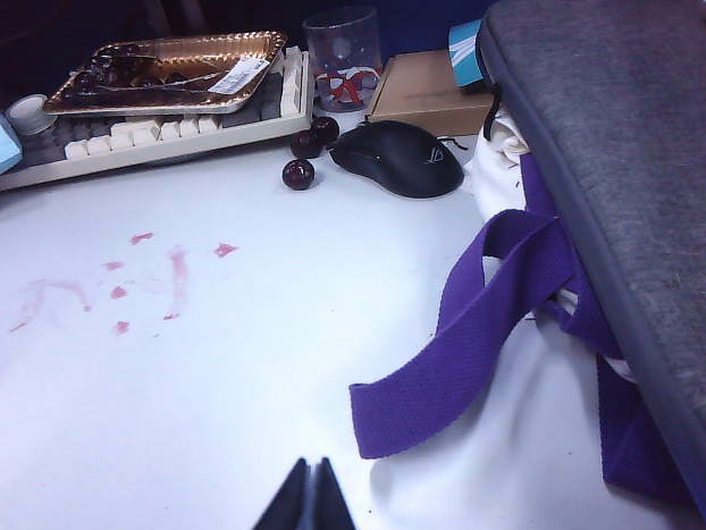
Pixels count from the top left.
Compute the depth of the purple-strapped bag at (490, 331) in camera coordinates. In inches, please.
8.5 in

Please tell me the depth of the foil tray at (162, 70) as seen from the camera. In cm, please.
56.1 cm

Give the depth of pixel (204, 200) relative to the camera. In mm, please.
466 mm

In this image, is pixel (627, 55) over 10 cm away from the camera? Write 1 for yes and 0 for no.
1

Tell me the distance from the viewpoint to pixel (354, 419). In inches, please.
8.2 in

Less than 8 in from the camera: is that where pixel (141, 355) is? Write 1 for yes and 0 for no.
0

